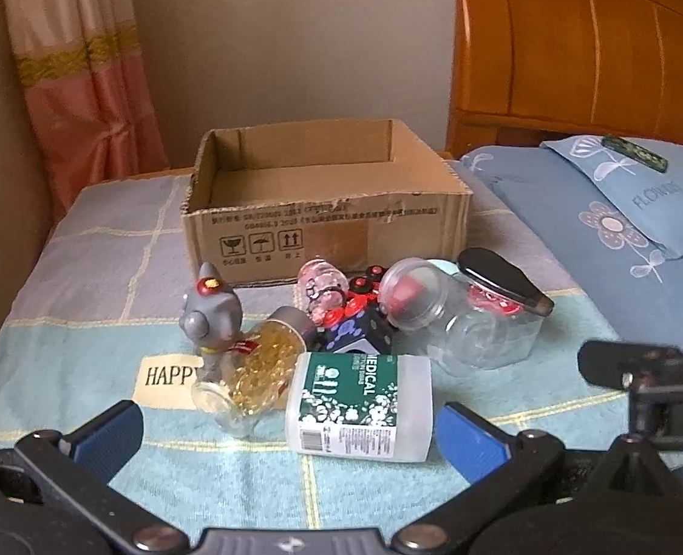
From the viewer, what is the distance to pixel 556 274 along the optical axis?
428mm

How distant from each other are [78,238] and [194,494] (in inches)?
13.80

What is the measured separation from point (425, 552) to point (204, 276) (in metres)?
0.266

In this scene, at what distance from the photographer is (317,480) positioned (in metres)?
0.250

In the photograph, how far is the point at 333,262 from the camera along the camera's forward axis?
0.398 metres

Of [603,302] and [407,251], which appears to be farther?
[603,302]

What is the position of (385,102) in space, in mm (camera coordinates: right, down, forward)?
(120, -445, 1093)

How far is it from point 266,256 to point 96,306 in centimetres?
16.4

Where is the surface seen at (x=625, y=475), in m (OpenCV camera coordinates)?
(0.064, 0.042, 0.078)

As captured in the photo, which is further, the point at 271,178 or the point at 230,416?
the point at 271,178

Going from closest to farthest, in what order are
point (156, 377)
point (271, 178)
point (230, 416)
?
1. point (230, 416)
2. point (156, 377)
3. point (271, 178)

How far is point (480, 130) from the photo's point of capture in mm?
959

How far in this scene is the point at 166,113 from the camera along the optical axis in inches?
39.78

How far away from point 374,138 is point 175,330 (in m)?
0.381

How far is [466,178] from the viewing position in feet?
1.982

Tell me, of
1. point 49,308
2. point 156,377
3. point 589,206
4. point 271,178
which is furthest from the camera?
point 589,206

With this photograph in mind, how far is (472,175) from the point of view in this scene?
61.4 cm

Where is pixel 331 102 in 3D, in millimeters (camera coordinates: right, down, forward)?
(-18, -435, 1072)

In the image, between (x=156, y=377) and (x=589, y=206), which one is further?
(x=589, y=206)

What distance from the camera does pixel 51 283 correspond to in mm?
384

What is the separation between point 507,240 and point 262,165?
1.056ft

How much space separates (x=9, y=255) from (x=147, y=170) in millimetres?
345

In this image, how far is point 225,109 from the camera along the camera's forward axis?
40.77 inches
